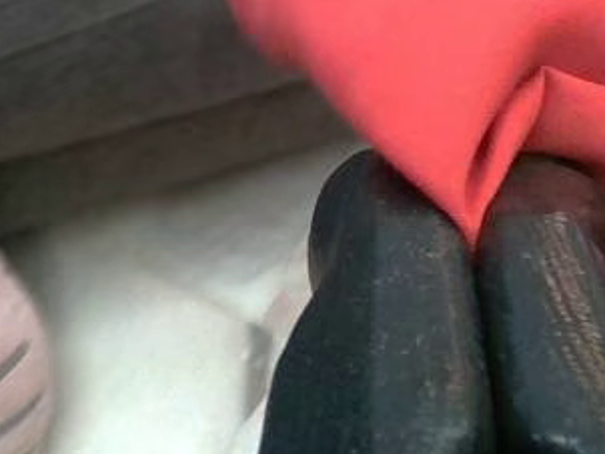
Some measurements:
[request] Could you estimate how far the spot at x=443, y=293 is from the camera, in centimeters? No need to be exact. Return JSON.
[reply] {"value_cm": 6}
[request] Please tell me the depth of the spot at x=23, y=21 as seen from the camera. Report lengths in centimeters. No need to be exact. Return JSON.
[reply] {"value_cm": 61}
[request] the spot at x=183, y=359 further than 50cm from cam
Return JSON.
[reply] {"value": true}
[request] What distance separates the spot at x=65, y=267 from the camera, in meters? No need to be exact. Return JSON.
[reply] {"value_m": 0.93}
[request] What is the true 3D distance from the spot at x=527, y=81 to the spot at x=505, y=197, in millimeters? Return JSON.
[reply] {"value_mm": 16}
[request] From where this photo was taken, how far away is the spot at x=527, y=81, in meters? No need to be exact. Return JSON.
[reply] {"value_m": 0.08}
